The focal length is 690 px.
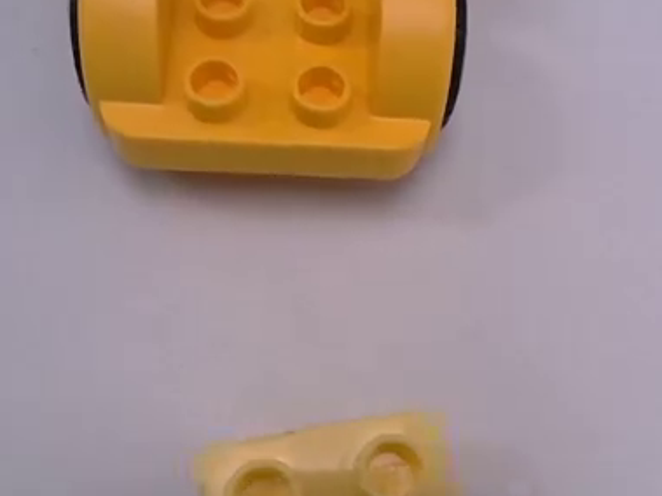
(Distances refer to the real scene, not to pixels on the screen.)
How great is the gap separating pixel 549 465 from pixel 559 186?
2.06 inches

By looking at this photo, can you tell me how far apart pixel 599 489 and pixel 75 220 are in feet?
0.324

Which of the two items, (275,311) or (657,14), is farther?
(657,14)

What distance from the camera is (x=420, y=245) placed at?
12.3 centimetres

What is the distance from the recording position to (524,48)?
0.143 m

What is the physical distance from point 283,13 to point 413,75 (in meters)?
0.025

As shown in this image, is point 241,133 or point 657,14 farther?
point 657,14

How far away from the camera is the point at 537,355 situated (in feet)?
0.378

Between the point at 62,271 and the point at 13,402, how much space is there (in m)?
0.023

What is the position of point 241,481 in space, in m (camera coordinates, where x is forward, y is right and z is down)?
(0.085, -0.011, 0.029)

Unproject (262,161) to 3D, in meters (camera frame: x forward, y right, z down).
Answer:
(0.110, -0.011, -0.013)

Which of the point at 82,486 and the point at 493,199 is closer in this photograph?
the point at 82,486

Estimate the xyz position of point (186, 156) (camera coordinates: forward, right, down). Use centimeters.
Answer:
(10.9, -2.3, -1.4)

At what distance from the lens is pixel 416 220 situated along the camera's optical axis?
12.5cm

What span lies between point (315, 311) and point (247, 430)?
0.023 meters

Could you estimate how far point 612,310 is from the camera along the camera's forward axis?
0.120m

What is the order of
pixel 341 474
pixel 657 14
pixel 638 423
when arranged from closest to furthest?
pixel 341 474 → pixel 638 423 → pixel 657 14

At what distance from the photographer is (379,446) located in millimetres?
88

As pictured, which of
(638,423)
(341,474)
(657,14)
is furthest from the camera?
(657,14)

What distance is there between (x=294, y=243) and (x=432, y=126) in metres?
0.031

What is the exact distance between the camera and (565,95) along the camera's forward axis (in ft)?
0.454

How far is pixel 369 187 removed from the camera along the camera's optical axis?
127 mm

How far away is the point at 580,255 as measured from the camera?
0.406 ft
